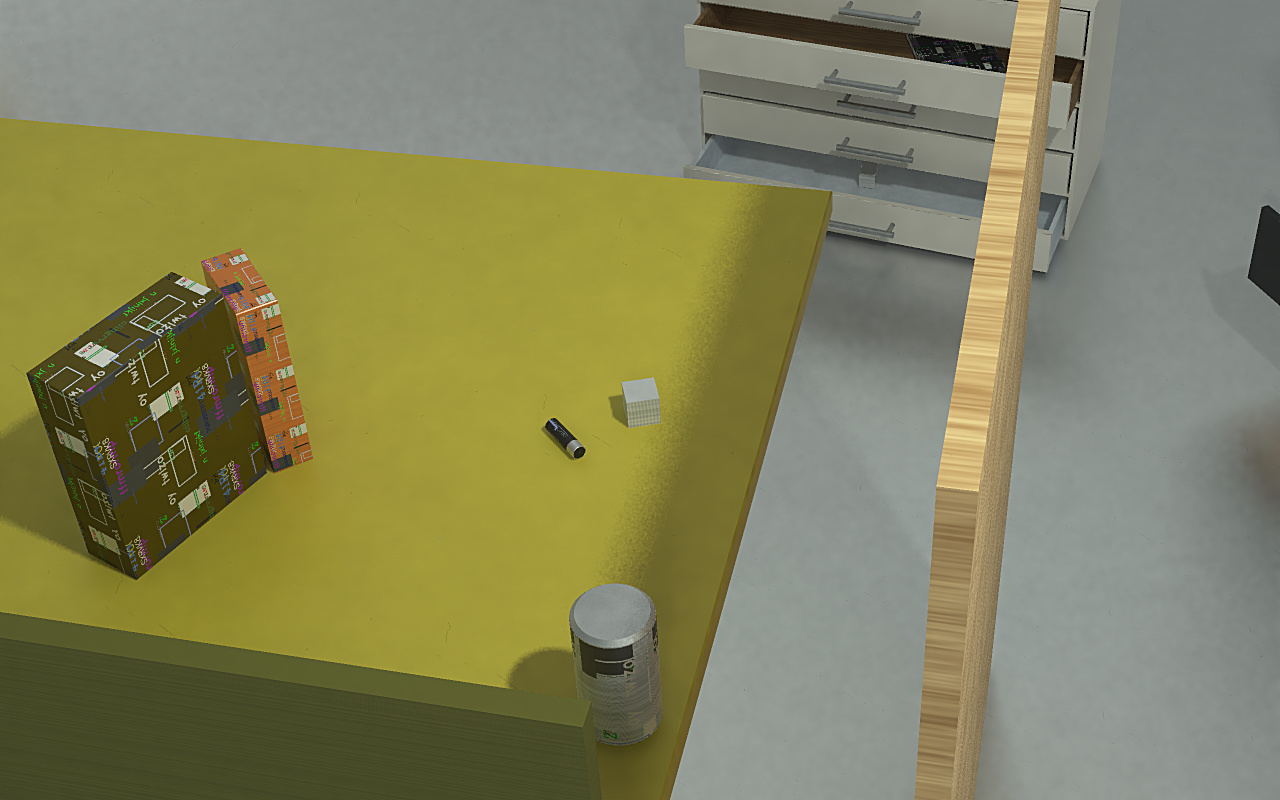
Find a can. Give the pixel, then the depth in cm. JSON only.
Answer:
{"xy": [618, 662], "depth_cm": 137.9}

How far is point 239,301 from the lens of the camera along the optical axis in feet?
5.269

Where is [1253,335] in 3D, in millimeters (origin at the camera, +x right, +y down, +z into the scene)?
(982, -103, 2953)

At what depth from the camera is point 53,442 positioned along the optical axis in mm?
1555

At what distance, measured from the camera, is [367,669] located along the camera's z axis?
3.639ft

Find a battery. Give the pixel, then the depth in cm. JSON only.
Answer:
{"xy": [565, 438], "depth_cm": 170.9}

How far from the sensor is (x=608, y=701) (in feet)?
4.621

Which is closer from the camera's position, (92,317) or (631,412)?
(631,412)

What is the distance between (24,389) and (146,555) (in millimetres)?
314

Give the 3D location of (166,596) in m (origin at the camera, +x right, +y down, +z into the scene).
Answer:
(-0.410, 0.170, 1.599)

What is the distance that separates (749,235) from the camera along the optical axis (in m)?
1.963

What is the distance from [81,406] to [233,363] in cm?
16.8

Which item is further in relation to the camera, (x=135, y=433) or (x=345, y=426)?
(x=345, y=426)

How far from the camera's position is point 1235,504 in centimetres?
266.4

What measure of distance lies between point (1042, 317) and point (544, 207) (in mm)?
1255

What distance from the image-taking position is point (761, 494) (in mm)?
2732

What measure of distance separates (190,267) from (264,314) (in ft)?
1.318

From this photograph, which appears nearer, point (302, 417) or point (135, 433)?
point (135, 433)

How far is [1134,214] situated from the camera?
3223mm
